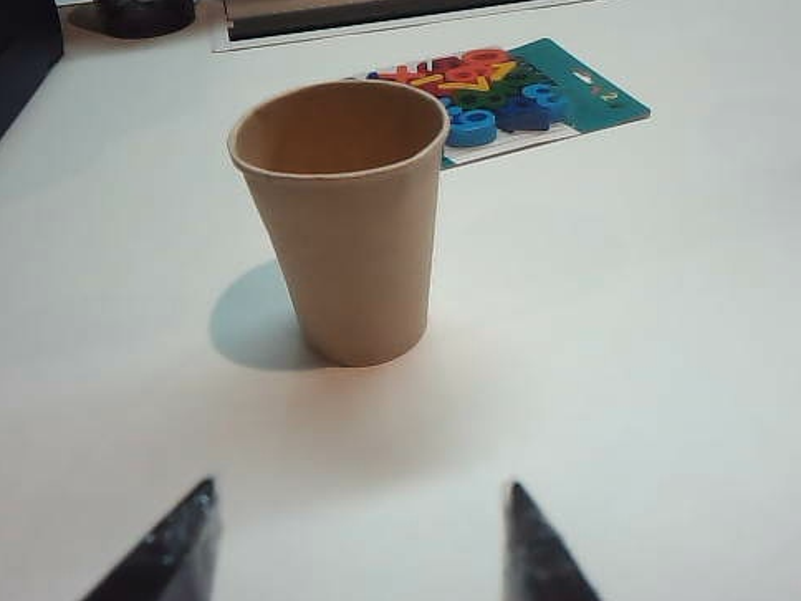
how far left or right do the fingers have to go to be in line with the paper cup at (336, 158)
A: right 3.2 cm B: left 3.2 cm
B
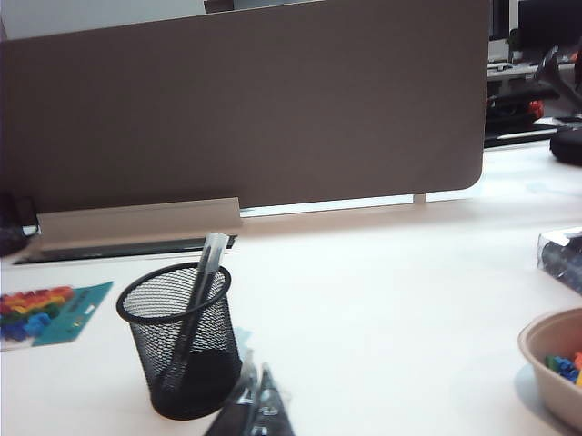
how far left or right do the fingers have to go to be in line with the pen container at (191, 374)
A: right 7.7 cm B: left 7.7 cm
B
